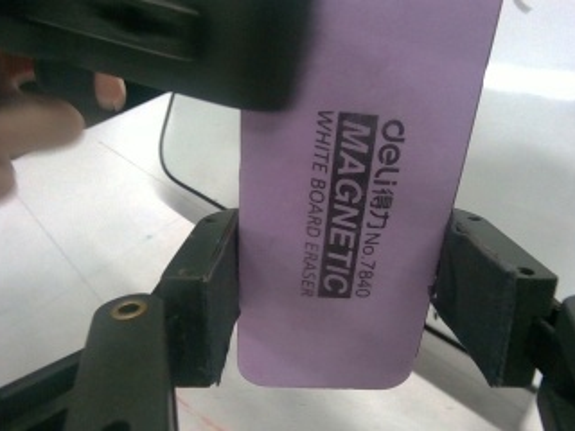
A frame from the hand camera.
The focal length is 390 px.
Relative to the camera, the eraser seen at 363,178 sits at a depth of 89mm.
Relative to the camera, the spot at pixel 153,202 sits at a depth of 322mm.
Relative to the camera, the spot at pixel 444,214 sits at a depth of 91mm.
